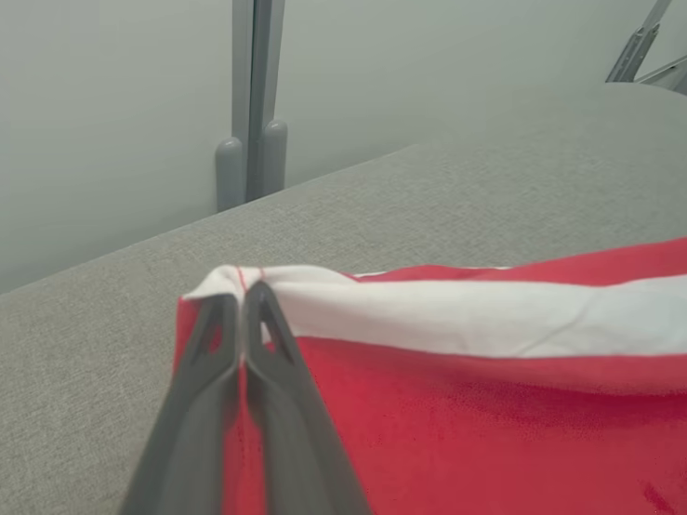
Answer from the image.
Prompt: Along the viewing direction, how far away is the point at (168, 261)? A rough figure will do.
Response: approx. 27 cm

Prompt: how far is the point at (445, 214) from the point at (97, 361) in real life
A rough figure will do.
Response: approx. 25 cm

Prompt: farther from camera: the point at (97, 361) or the point at (341, 234)?
Response: the point at (341, 234)

Prompt: Which has more distance from the camera: the point at (39, 441) or the point at (158, 332)?
Response: the point at (158, 332)

Prompt: Please tell me the depth of the point at (445, 214) as seen from the camera. A rough figure will do.
Response: approx. 35 cm

Prompt: The point at (79, 356) — depth? A rough figure will do.
Response: approx. 20 cm

Prompt: Now find how far the point at (341, 234) is from the point at (168, 261). A rough figure will do.
Response: approx. 11 cm

